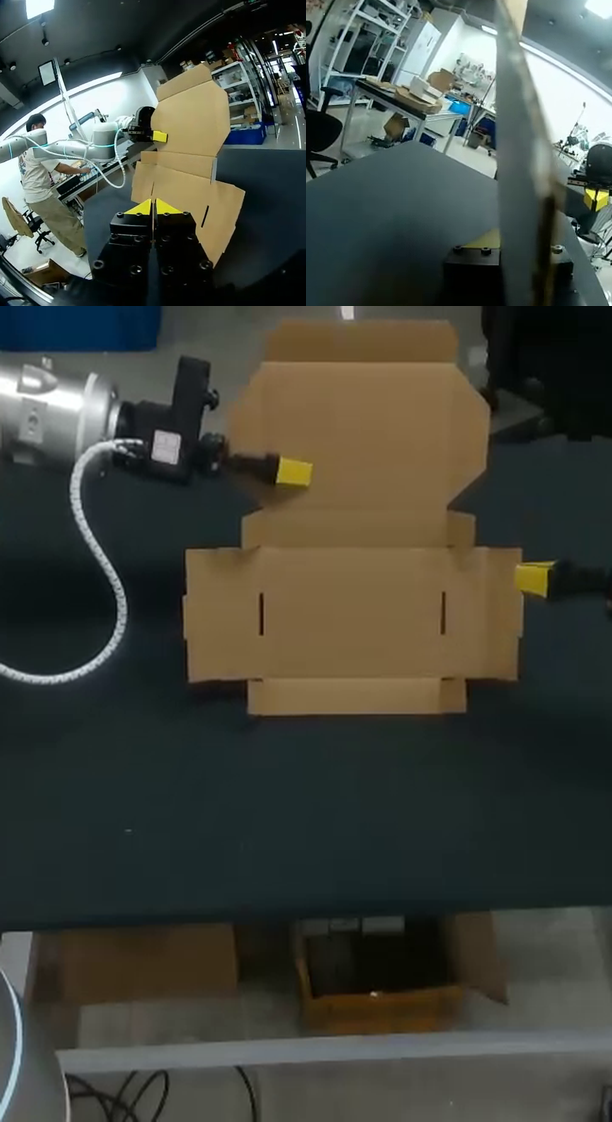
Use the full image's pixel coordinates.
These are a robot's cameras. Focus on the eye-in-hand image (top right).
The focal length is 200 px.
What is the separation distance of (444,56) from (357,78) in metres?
2.530

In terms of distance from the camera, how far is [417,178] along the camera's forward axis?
531 mm

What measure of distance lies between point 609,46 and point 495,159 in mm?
3438

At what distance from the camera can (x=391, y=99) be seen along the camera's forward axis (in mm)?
1357

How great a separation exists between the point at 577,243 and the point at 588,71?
14.854 ft

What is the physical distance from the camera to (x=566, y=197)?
1.116 meters

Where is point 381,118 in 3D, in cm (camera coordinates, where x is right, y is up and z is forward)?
(-135.4, 57.7, 318.7)

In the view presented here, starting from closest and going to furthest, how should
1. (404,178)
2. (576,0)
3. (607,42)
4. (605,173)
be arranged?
(605,173) → (404,178) → (576,0) → (607,42)

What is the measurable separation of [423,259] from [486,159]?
3.329 metres

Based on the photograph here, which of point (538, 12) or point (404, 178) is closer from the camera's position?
point (404, 178)

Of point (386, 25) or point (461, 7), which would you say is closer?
point (386, 25)

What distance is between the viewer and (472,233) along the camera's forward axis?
1.335 ft

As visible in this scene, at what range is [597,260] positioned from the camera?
147.0 cm

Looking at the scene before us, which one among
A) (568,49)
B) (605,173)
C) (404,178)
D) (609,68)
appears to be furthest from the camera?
(568,49)

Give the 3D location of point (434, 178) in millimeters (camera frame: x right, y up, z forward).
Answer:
(-71, -72, 576)

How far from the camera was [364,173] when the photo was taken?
44.3cm

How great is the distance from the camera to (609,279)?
4.345 ft

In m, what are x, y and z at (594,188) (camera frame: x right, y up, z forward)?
(0.254, -0.068, 0.309)

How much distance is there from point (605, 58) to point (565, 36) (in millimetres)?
1058

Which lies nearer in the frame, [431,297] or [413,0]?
[431,297]

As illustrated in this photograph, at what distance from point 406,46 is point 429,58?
2.958ft

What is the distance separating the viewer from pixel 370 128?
262.4 cm

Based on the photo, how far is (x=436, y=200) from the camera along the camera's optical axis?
18.60 inches
